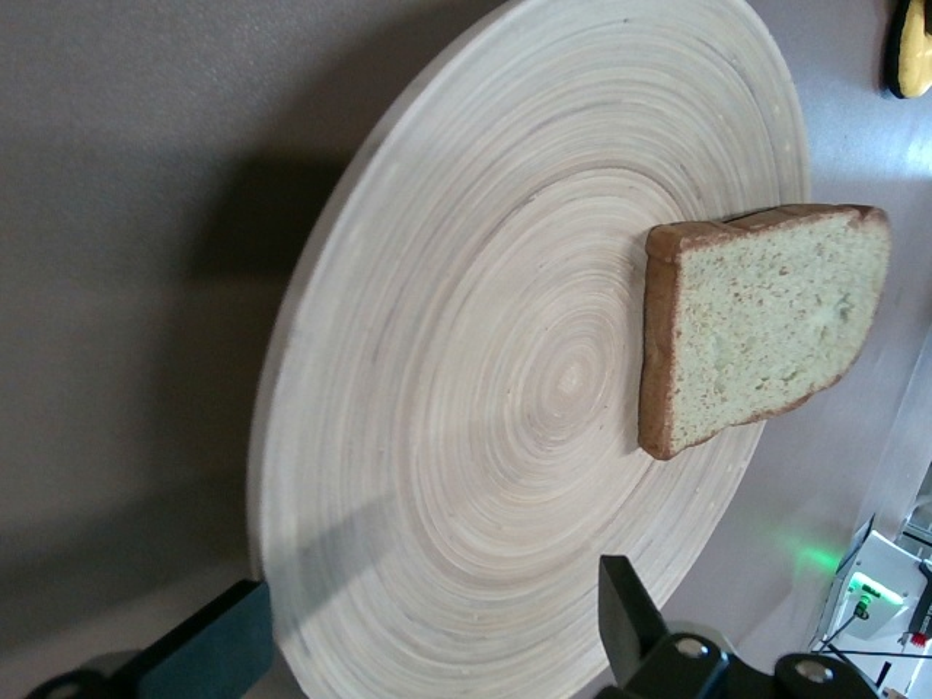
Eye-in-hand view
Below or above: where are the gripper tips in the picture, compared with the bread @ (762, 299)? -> The gripper tips appear below the bread @ (762, 299) in the picture.
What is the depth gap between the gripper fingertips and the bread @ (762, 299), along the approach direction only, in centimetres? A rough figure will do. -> Estimated 10 cm.
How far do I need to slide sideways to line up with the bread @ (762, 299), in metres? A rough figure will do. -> My estimate is 0.14 m to the right.
